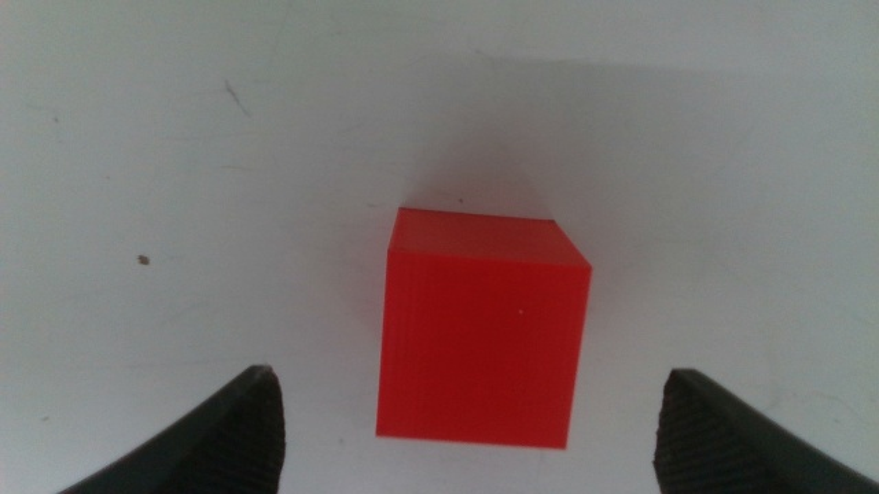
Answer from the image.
Operator: How far ahead of the fingertips is the red cube at <484, 327>, measured along the gripper's pointing direction?
[A] 2.5 inches
[B] 1.2 inches
[C] 0.3 inches
[D] 0.6 inches
Robot: B
